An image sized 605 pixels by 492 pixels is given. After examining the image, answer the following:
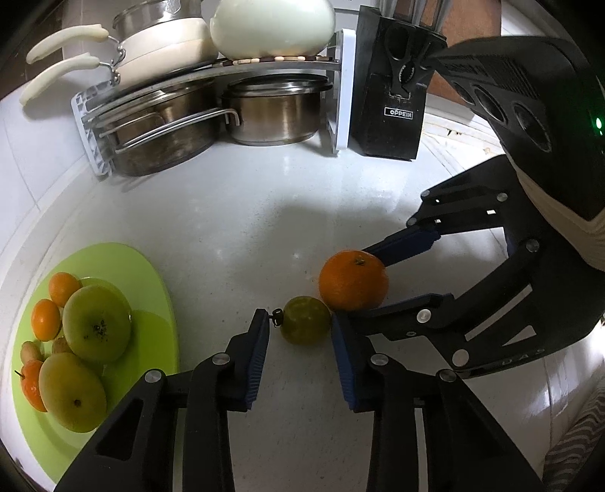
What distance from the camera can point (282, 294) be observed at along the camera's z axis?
0.500 feet

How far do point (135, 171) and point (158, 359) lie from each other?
0.952 ft

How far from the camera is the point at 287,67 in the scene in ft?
0.615

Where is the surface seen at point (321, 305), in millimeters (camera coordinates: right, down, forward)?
(11, 26, 123)

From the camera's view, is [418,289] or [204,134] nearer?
[418,289]

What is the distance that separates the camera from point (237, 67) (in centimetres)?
18.2

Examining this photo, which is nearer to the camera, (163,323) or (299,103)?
(163,323)

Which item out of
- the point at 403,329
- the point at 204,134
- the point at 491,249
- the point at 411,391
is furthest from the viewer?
the point at 204,134

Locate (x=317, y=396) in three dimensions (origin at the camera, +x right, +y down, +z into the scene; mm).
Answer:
(9, 76, 110)

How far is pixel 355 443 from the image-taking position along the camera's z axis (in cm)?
9.1

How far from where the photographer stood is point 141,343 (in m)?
0.111

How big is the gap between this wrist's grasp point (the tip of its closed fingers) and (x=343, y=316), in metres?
0.030

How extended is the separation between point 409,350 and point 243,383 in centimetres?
10.5

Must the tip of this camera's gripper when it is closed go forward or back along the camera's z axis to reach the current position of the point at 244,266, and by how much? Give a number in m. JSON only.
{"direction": "forward", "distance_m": 0.037}

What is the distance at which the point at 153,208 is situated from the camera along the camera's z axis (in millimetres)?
217

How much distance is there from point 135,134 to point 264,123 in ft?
0.575

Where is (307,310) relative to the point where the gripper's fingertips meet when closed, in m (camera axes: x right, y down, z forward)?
(0.004, -0.008, -0.014)

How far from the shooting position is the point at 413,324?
0.308 feet

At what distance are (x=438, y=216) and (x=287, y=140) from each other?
257 millimetres

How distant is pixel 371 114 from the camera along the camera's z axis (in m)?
0.246

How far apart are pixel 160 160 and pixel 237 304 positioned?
25.0 centimetres

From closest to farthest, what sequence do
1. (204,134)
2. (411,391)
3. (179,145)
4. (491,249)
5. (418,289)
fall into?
(411,391)
(418,289)
(491,249)
(179,145)
(204,134)

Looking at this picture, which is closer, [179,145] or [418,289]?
[418,289]

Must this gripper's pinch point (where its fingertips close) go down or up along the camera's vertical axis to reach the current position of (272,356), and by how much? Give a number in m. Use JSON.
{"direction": "down", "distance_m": 0.023}

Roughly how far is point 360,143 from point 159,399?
1.124ft

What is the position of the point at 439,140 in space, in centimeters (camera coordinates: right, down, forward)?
(29.2, -24.3, 37.9)

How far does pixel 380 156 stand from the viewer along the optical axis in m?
0.293
